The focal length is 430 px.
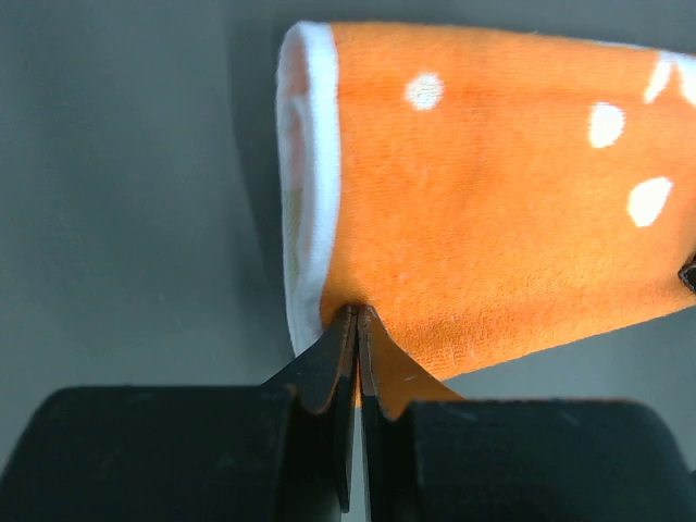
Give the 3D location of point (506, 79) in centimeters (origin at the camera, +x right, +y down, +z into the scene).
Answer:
(4.9, -5.8, 13.4)

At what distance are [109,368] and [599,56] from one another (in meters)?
0.19

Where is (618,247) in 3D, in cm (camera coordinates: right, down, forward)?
(11.6, -0.6, 18.5)

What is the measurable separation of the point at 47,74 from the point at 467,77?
11.2cm

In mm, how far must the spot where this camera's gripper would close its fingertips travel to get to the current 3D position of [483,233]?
54

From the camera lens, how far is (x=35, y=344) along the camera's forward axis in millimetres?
116

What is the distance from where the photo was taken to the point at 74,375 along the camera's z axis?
0.401 feet

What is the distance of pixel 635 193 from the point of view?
0.584ft

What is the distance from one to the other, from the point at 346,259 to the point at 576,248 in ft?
0.34

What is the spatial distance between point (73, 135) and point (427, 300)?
0.377 feet

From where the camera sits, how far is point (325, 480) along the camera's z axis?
0.06m

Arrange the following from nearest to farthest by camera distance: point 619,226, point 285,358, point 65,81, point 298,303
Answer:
point 65,81 → point 298,303 → point 285,358 → point 619,226

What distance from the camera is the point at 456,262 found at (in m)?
0.15

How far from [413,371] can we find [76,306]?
9.5 centimetres

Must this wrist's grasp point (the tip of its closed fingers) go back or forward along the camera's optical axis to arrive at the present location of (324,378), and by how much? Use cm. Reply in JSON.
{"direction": "back", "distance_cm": 6.5}

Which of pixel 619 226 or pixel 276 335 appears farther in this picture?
pixel 619 226

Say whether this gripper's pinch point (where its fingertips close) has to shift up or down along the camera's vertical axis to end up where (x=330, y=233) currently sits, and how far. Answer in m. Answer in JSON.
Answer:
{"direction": "up", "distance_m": 0.027}

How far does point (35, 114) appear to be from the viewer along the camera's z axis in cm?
10.1

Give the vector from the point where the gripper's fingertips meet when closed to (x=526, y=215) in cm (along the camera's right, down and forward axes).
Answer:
(6.3, -3.6, 0.7)

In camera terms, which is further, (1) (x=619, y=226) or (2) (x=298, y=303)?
(1) (x=619, y=226)

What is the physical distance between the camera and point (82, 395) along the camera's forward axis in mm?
34

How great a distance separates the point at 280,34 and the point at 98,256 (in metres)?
0.08

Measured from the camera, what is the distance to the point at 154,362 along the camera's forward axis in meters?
0.13

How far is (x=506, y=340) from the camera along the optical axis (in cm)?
16.7

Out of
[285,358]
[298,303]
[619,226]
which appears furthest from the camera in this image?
[619,226]

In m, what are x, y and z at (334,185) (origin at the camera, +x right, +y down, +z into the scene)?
(-0.005, -0.021, 0.117)

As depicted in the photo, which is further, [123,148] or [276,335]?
[276,335]
